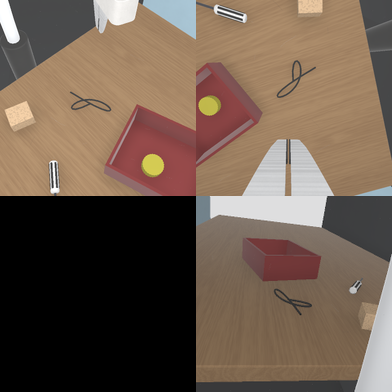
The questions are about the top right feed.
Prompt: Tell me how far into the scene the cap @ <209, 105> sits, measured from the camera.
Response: 40.4 centimetres

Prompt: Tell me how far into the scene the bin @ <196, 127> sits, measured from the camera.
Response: 43.9 centimetres

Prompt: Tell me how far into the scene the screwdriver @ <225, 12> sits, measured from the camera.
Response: 35.4 centimetres

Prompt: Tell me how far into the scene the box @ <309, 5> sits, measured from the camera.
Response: 34.7 centimetres

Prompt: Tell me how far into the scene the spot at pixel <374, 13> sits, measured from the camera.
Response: 124.6 centimetres

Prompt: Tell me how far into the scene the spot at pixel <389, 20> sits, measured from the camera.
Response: 126.4 centimetres

